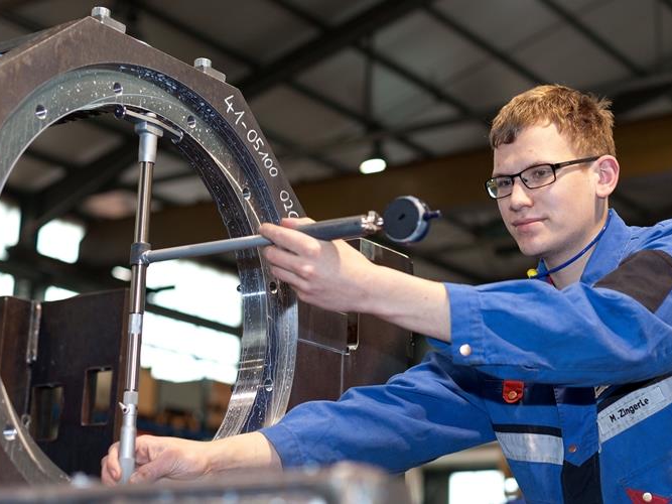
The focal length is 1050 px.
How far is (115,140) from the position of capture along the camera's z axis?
7.80m

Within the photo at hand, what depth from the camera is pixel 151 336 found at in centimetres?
888

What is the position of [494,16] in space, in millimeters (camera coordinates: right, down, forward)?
(1059, -1575, 7004)

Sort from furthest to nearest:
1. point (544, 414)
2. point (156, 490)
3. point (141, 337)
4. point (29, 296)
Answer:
point (29, 296) > point (544, 414) > point (141, 337) > point (156, 490)

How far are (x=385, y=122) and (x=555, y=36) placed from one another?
4.81ft

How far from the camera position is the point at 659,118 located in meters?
5.81

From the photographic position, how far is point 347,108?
7793mm

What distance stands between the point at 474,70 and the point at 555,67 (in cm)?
58

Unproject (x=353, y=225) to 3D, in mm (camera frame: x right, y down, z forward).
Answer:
(18, -28, 1089)

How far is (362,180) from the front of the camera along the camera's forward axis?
259 inches

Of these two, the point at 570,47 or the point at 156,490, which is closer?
the point at 156,490

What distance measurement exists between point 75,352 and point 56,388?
99 millimetres

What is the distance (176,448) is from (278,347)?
0.24 m

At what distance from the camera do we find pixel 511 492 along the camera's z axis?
396 cm

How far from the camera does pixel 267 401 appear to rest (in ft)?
5.02

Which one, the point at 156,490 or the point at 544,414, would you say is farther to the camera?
the point at 544,414

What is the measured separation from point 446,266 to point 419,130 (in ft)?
9.90

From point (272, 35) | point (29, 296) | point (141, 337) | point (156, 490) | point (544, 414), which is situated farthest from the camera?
point (29, 296)

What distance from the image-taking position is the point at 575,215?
1625mm

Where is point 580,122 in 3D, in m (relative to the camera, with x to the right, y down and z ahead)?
(0.39, -0.21, 1.67)

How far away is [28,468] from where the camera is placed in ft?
3.70

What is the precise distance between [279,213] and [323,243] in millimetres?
411

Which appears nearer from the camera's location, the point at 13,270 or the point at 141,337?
the point at 141,337
